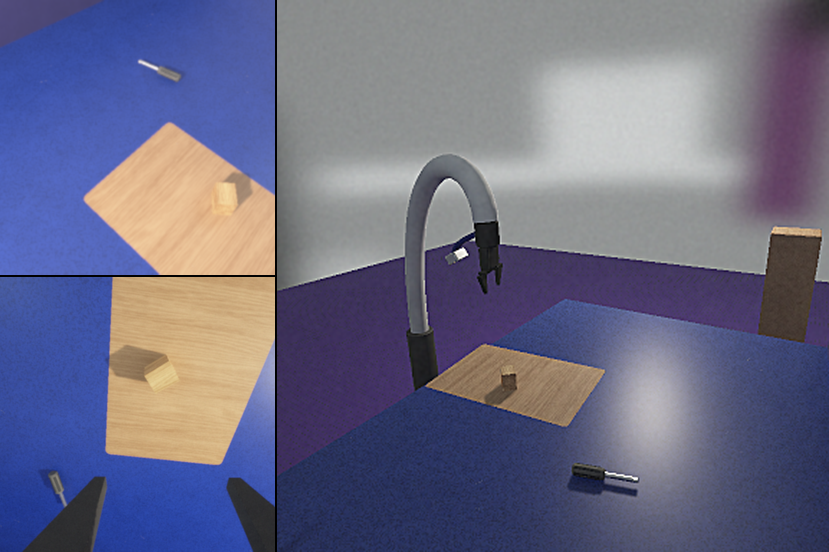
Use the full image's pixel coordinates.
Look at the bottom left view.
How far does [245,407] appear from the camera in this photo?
382 mm

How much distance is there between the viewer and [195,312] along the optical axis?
0.305 metres

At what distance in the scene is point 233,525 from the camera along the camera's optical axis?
573 mm

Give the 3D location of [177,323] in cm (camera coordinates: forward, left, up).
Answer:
(31.5, -6.6, 14.8)

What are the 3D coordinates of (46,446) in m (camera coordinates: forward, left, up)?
(0.450, 0.204, -0.072)

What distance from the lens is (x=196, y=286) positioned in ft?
0.947

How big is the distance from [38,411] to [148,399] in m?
0.227

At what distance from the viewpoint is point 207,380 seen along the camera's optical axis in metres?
0.358

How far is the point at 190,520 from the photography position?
568mm

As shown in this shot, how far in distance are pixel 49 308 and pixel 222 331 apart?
28.3 cm

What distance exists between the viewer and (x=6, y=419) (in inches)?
16.47

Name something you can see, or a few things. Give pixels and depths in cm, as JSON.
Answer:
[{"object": "screwdriver", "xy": [57, 485], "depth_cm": 48.1}, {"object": "block", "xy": [160, 374], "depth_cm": 30.6}]

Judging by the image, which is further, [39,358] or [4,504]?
[4,504]

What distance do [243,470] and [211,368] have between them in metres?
0.278

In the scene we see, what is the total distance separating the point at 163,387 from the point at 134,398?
0.082 m

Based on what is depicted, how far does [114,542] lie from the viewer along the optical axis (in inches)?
25.06
